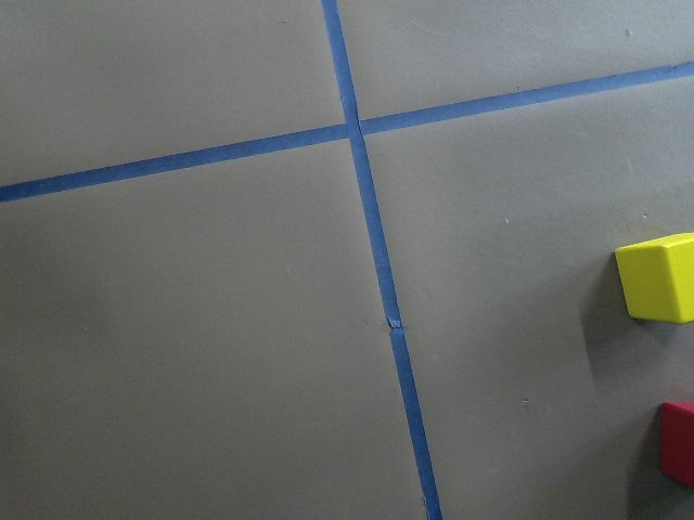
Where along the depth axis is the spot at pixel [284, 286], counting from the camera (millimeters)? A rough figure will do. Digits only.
332
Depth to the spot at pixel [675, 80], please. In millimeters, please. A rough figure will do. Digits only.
358
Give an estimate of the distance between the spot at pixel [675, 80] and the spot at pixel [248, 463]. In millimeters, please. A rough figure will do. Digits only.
397
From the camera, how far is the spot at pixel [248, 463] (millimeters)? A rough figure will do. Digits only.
327
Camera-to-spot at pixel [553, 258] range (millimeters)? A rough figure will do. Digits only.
348
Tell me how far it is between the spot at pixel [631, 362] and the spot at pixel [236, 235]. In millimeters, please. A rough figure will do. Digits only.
285
